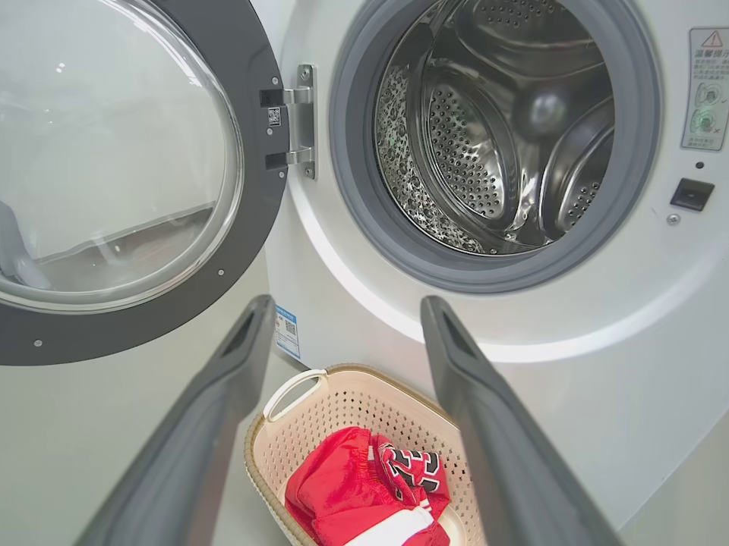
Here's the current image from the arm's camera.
[request] Hey, which is nearer the camera, pixel column 402, row 122 or pixel column 716, row 294?
[reply] pixel column 716, row 294
[request] So how far away from us is pixel column 301, row 469 in this picture?
[reply] about 461 mm
[request] hey which is further back, pixel column 493, row 238 or pixel column 650, row 280
[reply] pixel column 493, row 238
[request] Can you tell me whether pixel column 169, row 45 or pixel column 727, row 171 is closer to the camera?
[reply] pixel column 727, row 171
[request] what is distance between pixel column 716, row 294 and pixel column 650, row 280
[reply] about 47 mm
[request] Say how far pixel column 169, row 45 is from pixel column 727, row 171.
[reply] about 478 mm
